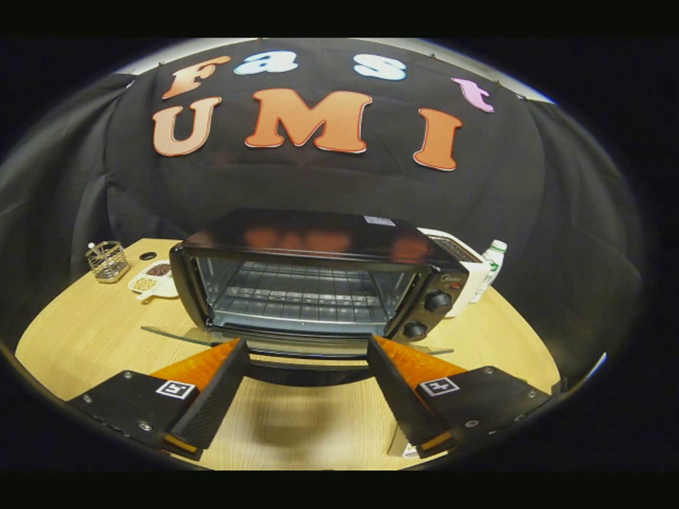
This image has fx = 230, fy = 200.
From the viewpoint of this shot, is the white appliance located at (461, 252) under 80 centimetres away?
yes
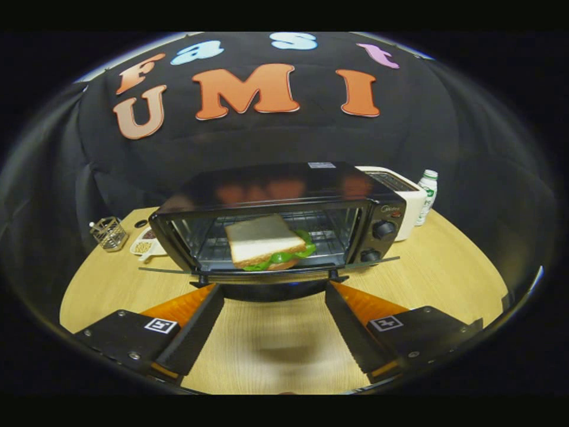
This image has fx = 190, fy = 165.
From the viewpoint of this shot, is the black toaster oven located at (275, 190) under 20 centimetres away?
no
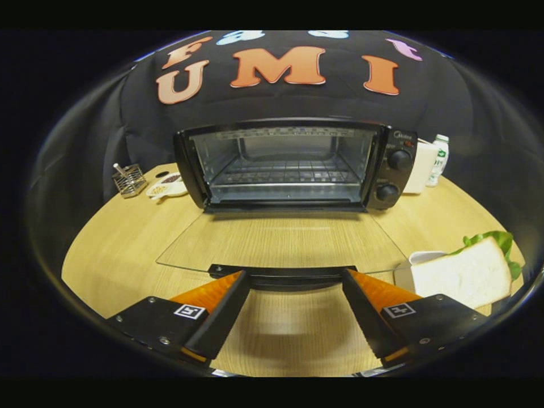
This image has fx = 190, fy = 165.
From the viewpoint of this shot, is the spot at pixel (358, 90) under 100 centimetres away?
yes
